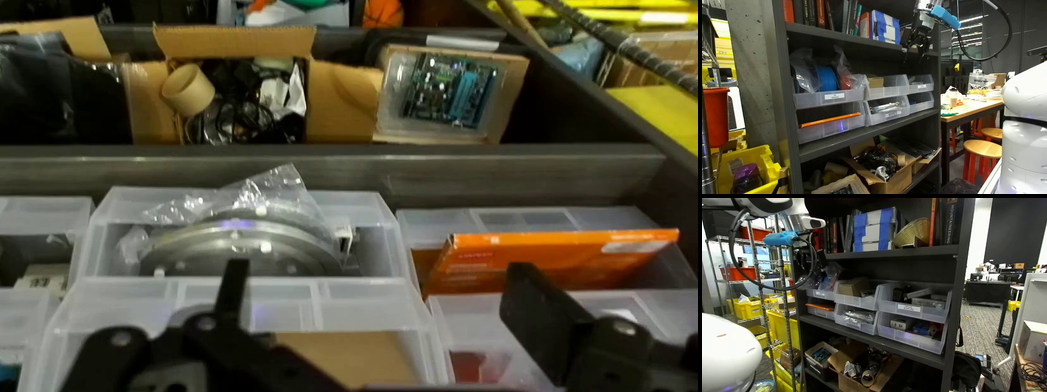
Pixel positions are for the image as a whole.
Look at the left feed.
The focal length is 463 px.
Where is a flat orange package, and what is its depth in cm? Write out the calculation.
Location: (577, 251)
Endpoints: (433, 265), (653, 258)
Size in pixels = √((653 − 433)² + (265 − 258)²) = 220 px
True size ≈ 22.7 cm
Distance from the camera = focal length × true size ÷ size in pixels = 463 × 22.7 ÷ 220 = 47.8 cm
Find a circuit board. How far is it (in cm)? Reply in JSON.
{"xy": [451, 88], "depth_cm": 69.8}
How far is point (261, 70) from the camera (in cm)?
70.7
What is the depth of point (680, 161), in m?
0.47
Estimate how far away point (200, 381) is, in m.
0.11
